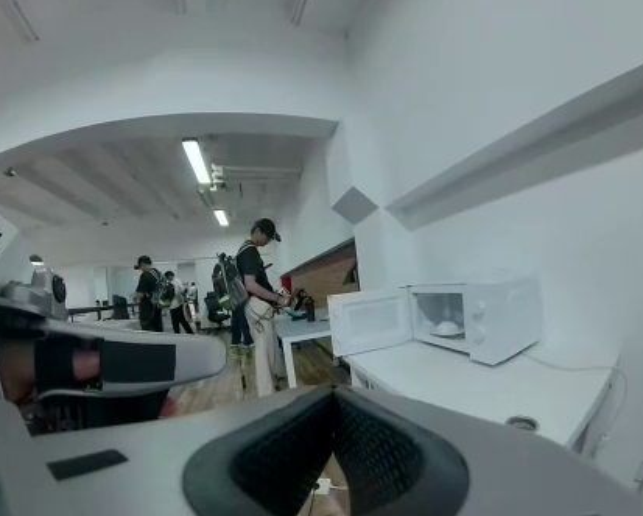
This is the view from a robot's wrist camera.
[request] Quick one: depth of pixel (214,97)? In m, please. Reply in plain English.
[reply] In this image, the depth of pixel (214,97) is roughly 1.305 m.
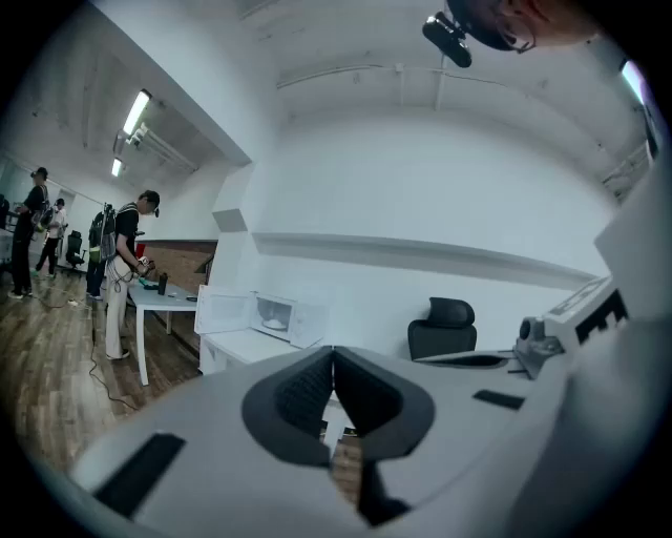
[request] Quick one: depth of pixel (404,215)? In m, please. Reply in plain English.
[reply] In this image, the depth of pixel (404,215) is roughly 0.947 m.
